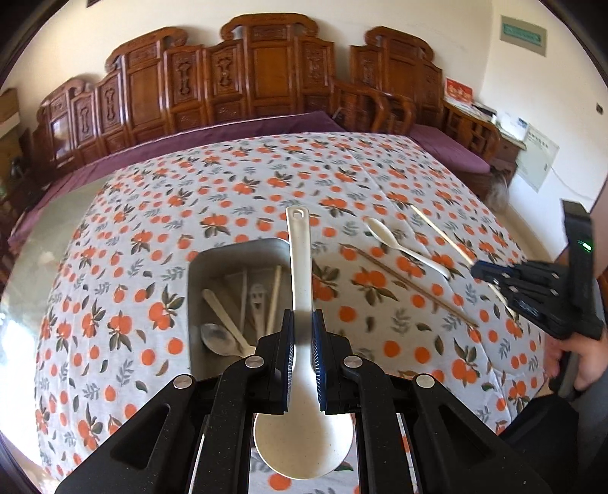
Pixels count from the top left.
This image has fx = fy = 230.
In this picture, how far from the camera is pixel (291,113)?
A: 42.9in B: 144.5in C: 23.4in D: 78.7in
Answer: A
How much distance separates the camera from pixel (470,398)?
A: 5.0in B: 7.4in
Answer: B
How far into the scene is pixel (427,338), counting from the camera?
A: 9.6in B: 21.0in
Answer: A
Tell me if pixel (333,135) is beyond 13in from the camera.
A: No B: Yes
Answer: B
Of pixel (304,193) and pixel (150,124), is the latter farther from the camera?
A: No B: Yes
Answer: B
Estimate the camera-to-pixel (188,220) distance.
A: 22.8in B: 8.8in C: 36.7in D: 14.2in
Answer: D
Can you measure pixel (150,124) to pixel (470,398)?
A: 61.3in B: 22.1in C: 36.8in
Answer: A
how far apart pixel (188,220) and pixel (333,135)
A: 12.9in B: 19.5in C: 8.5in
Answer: B
